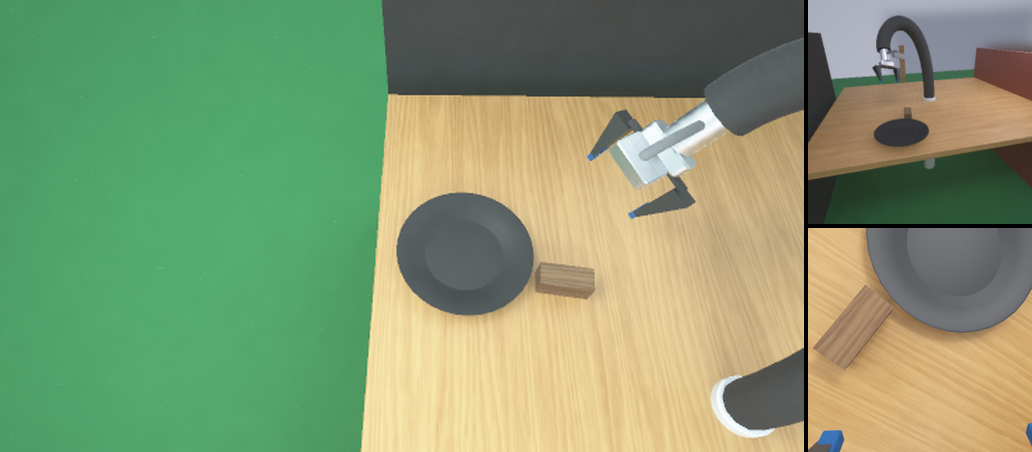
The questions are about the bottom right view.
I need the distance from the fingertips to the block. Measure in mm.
My estimate: 181 millimeters.

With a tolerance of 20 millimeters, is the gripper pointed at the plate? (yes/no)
No

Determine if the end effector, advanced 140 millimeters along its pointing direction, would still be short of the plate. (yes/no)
Yes

